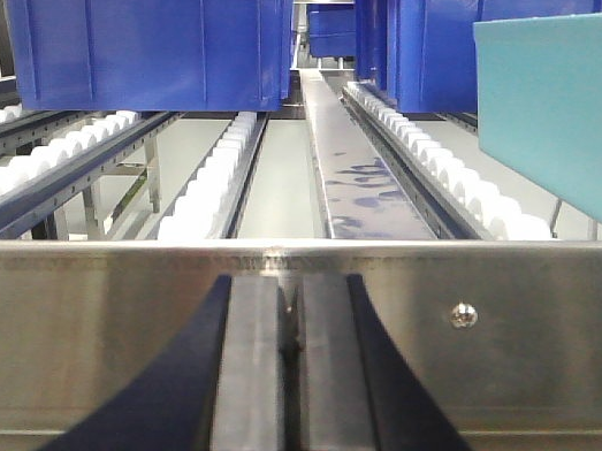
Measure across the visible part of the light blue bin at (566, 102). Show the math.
Physical size ≈ 10.2 cm
Endpoints: (566, 16), (566, 200)
Apparent size = 200 - 16 = 184 px
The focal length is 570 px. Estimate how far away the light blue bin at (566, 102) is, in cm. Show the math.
Depth = focal length × physical size / apparent size = 570 × 10.2 / 184 = 31.6 cm
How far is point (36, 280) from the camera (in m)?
0.202
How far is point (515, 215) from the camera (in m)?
0.305
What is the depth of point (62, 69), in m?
0.702
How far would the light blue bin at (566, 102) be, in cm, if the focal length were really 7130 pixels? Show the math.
Depth = focal length × physical size / apparent size = 7130 × 10.2 / 184 = 395.2 cm
